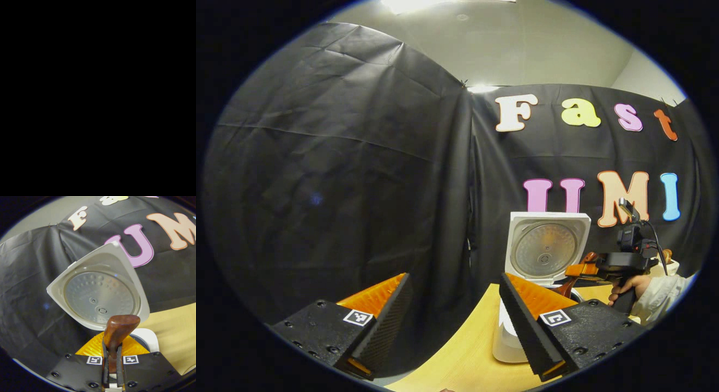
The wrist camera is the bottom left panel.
**Can you tell how far the wooden spoon located at x=119, y=329 is from the camera? No need to be exact. Write numbers in words.**
Seven centimetres.

**Can you tell how far the surface at x=97, y=359 is from the camera? No need to be exact. Write numbers in words.**
Six centimetres.

**Can you tell how far the surface at x=47, y=256 is from the camera? No need to be exact. Write numbers in words.**
Sixty-six centimetres.

**Can you tell how far the surface at x=74, y=322 is from the camera? No need to be exact. Write numbers in words.**
Seventy-four centimetres.

**Can you tell how far the surface at x=145, y=284 is from the camera? No need to be exact. Write numbers in words.**
Forty-seven centimetres.

**Can you tell how far the surface at x=100, y=235 is from the camera? No need to be exact. Write numbers in words.**
Forty-eight centimetres.

**The surface at x=63, y=246 — depth? No need to be exact. Write numbers in words.**
Sixty-nine centimetres.

**How far does the surface at x=65, y=256 lie from the point of view of this shot? No need to be exact. Write numbers in words.**
Sixty-eight centimetres.

